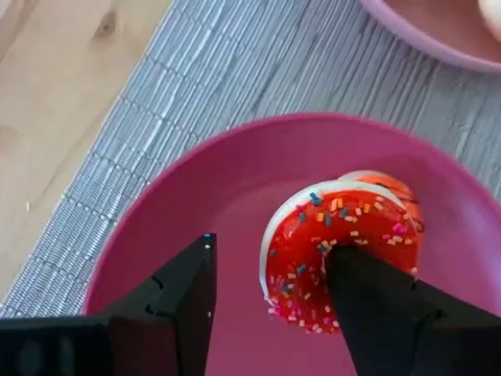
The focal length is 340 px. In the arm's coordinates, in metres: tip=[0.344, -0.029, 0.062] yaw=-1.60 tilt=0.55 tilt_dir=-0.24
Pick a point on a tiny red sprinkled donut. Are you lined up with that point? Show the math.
Tiny red sprinkled donut: pixel (300, 235)
Going straight down, the gripper lands at: (276, 249)
Offset right in the picture ~ 0.004 m
Offset up in the picture ~ 0.003 m
Picture right, in the arm's axes = (cos(yaw), sin(yaw)) = (cos(-1.60), sin(-1.60)) = (-0.029, -1.000)
Picture up, in the arm's axes = (-sin(yaw), cos(yaw)) = (1.000, -0.029)
Move = offset right * picture right + offset up * picture up = 0.004 * (-0.029, -1.000) + 0.003 * (1.000, -0.029) = (0.003, -0.004) m
New position = tip + move = (0.344, -0.029) + (0.003, -0.004) = (0.347, -0.033) m
Distance to move = sqrt(0.003**2 + (-0.004)**2) = 0.005 m
Lined up (within 0.02 m)? 0.005 < 0.02, so yes
